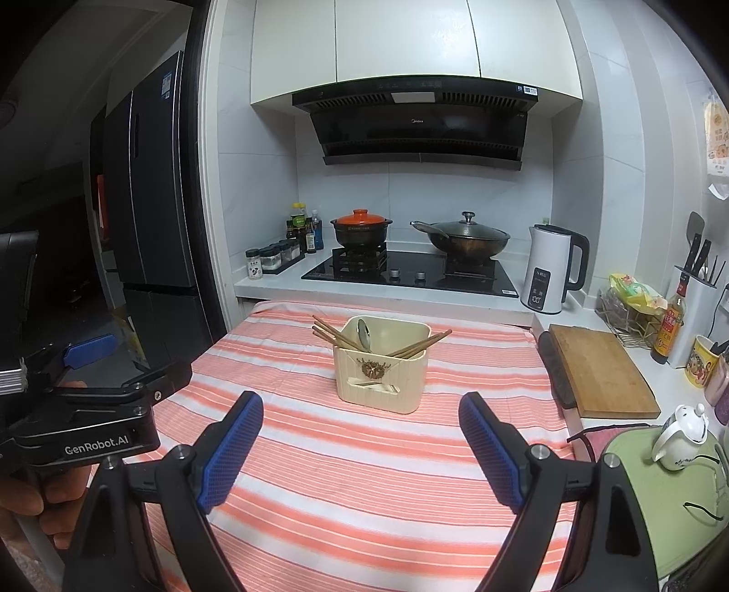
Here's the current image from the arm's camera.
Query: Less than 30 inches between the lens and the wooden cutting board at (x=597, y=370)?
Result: Yep
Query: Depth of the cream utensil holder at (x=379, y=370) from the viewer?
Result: 17.7 inches
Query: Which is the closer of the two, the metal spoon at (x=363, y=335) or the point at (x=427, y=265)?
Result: The metal spoon at (x=363, y=335)
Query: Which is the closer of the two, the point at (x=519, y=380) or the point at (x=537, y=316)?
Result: The point at (x=519, y=380)
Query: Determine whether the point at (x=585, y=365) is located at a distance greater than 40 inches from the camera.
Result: Nope
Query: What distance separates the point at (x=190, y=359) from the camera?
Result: 47.1 inches
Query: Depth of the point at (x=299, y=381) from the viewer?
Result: 22.5 inches
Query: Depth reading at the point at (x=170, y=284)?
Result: 40.7 inches
